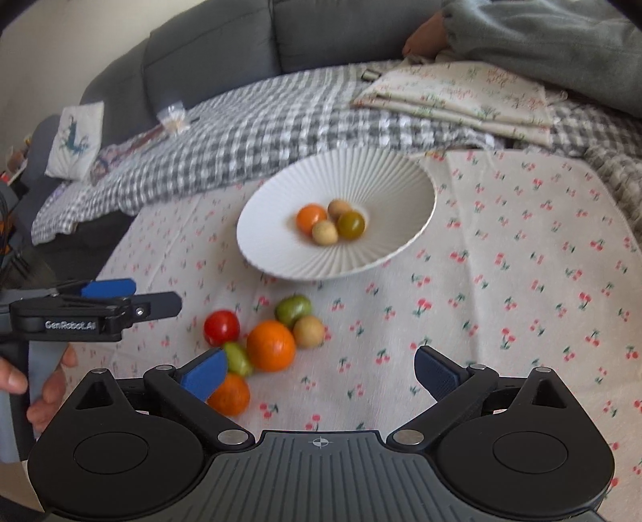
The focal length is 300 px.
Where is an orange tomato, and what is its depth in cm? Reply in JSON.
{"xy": [271, 347], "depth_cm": 22.6}
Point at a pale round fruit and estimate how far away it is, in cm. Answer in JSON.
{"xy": [308, 330], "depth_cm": 24.0}
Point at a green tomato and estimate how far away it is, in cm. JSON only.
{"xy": [239, 365], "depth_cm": 23.8}
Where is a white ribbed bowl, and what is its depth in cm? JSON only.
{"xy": [380, 182], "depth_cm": 33.4}
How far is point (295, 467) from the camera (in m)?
0.05
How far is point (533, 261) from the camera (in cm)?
23.2
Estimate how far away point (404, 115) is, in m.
0.39
